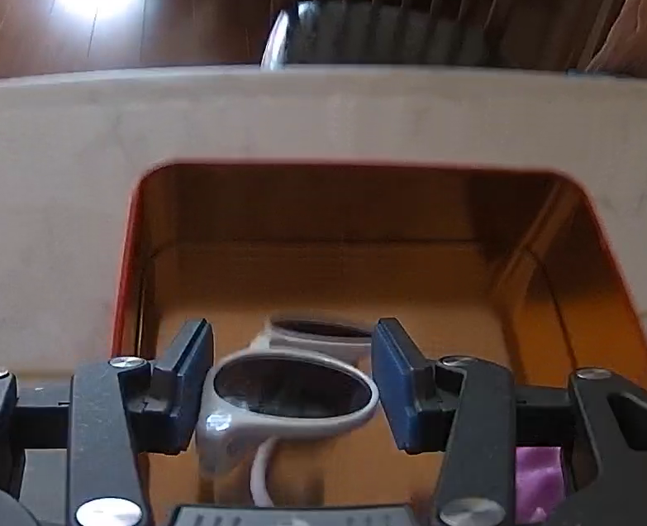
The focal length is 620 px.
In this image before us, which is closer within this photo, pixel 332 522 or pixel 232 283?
pixel 332 522

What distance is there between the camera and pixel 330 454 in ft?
0.75

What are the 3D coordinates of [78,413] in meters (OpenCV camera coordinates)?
(-0.036, 0.023, 0.086)

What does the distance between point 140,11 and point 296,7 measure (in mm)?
915

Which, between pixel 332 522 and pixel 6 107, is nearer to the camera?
pixel 332 522

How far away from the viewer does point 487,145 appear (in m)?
0.35

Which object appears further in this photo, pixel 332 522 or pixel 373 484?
pixel 373 484

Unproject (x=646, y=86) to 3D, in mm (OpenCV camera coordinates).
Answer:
(250, -127, 415)

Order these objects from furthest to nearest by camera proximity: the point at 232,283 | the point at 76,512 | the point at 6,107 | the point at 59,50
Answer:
1. the point at 59,50
2. the point at 6,107
3. the point at 232,283
4. the point at 76,512

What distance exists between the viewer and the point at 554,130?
36.4 cm

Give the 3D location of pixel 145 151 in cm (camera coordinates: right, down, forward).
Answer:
(-9.2, -5.7, 30.8)

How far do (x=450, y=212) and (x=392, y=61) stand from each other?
0.74 metres

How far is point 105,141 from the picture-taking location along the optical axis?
0.31 meters

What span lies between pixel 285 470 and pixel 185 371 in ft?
0.38

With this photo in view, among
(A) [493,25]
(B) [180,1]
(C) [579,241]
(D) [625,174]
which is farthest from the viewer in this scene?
(B) [180,1]

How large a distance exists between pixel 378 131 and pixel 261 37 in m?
1.47

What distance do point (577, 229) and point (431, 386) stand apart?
16.6 cm

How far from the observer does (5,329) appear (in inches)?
9.39

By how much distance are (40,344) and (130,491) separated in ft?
0.64

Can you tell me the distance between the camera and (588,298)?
0.789 feet

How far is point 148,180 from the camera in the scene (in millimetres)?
218

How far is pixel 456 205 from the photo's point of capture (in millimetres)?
262

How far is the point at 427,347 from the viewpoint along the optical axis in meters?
0.27
